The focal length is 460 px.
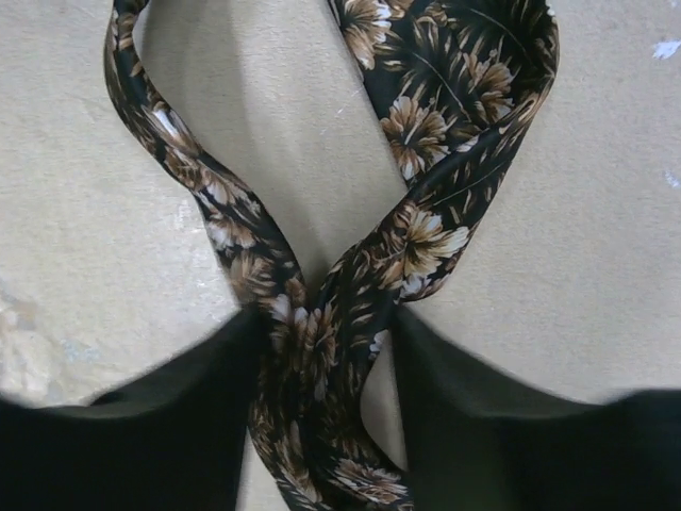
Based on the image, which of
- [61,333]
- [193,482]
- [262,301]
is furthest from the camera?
[61,333]

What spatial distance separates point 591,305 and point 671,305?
0.086 ft

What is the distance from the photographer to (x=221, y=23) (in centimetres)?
12.8

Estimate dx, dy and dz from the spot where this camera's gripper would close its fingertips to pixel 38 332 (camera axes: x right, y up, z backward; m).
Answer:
(-0.100, -0.009, -0.008)

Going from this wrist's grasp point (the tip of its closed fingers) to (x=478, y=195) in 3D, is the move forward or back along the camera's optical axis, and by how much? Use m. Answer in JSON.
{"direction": "back", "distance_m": 0.032}

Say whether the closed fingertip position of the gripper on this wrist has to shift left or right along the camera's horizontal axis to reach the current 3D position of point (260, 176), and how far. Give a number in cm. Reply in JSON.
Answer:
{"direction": "left", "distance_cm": 1.9}

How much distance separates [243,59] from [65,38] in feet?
0.168

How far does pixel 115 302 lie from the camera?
153mm

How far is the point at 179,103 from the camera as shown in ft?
0.441

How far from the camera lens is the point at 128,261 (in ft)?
0.489

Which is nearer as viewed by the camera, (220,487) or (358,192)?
(220,487)

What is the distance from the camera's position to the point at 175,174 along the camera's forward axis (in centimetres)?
12.6

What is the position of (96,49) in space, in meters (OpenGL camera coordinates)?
(-0.070, 0.059, -0.130)

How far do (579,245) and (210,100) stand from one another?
12.1 centimetres

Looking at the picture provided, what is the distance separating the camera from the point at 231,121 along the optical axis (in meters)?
0.136

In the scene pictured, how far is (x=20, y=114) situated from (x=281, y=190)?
0.267ft

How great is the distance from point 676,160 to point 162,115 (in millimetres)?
146

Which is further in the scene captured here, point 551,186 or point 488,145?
point 551,186

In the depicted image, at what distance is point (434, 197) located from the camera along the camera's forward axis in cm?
11.4

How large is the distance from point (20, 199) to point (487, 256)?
0.149 metres

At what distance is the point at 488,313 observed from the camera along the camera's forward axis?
15.3 cm

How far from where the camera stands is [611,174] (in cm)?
13.9

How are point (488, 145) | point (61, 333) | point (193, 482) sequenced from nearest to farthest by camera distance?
point (193, 482) → point (488, 145) → point (61, 333)

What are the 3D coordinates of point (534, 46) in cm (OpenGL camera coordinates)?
(4.8, 5.2, -11.5)

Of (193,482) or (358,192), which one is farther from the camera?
(358,192)

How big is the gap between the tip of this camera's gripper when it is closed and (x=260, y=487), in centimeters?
8.1

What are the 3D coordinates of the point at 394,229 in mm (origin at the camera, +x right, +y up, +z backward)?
(13, 6, -113)
